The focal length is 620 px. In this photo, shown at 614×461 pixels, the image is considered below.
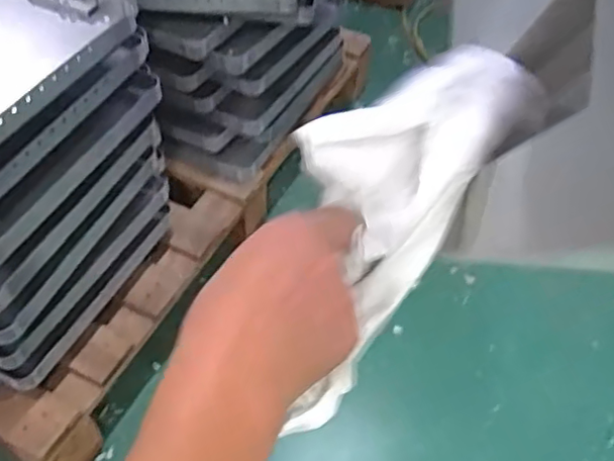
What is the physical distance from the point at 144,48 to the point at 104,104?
0.413ft

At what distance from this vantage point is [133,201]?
906mm

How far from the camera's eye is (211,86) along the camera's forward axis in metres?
1.030

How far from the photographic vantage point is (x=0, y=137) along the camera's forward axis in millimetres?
614

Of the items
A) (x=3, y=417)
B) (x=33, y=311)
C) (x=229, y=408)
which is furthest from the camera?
(x=3, y=417)

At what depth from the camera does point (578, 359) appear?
41.05 inches

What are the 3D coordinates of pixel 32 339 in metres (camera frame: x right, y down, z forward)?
(-0.337, 0.133, 0.762)

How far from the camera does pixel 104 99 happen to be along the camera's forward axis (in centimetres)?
76.8

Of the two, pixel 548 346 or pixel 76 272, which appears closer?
pixel 76 272

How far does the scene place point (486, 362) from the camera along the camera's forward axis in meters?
1.042

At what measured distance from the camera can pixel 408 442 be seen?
975 millimetres

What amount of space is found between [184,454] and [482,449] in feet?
2.678

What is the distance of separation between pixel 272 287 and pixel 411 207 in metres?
0.083

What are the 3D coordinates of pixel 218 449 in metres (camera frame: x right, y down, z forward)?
(-0.036, 0.088, 0.250)

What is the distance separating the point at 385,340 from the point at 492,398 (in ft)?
0.640

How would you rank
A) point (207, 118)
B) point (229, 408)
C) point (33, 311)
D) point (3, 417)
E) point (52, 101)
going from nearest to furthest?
point (229, 408) → point (52, 101) → point (33, 311) → point (3, 417) → point (207, 118)

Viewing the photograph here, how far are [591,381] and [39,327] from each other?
2.768ft

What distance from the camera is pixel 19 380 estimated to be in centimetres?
78.7

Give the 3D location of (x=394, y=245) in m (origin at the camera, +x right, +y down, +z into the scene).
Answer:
(0.046, 0.008, 0.330)

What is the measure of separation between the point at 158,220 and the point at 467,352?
556 millimetres

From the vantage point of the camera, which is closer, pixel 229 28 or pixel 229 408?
pixel 229 408

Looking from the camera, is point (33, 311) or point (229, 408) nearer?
point (229, 408)

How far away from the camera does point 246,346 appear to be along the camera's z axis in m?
0.279
